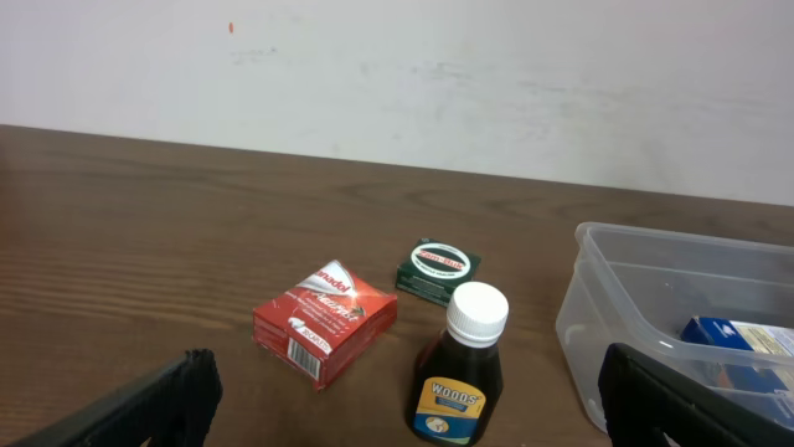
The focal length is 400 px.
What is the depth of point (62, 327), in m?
0.297
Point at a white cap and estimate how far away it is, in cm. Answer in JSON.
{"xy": [478, 308], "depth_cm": 20.4}
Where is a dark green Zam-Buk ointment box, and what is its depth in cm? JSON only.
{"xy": [439, 267], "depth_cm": 37.0}
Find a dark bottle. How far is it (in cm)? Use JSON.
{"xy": [455, 390], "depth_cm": 22.2}
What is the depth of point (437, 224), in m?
0.491
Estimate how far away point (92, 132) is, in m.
0.596
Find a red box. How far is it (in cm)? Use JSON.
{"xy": [318, 324], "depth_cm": 28.1}
